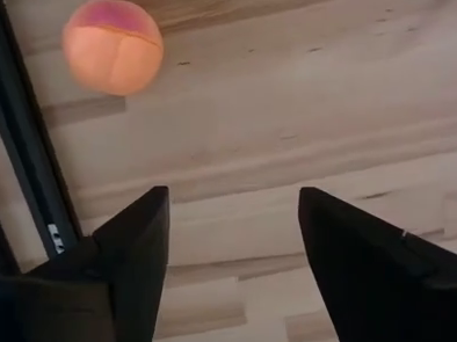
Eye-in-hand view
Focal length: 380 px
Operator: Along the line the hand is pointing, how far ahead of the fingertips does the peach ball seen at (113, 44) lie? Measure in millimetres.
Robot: 96 millimetres.
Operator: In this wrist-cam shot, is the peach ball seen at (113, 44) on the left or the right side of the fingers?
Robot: Confirmed: left.
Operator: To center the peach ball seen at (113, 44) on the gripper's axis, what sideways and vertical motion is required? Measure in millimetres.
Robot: Go 55 millimetres to the left and 37 millimetres up.
